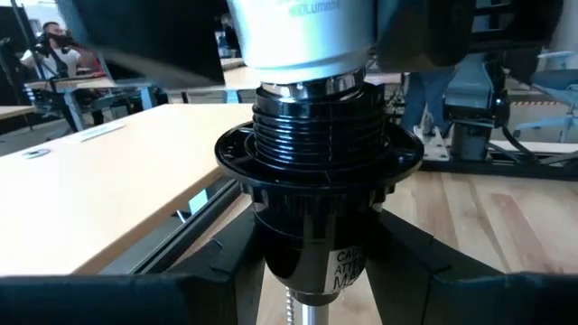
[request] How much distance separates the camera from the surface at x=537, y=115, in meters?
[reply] 2.829 m.
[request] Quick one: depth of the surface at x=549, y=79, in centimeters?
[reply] 236.4 cm.
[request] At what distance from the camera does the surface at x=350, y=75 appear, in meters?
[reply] 0.068 m.
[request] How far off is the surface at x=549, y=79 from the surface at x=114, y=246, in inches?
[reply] 124.8 in.
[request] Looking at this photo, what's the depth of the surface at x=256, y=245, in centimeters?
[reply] 7.1 cm.
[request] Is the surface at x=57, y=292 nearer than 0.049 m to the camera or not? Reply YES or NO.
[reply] YES.
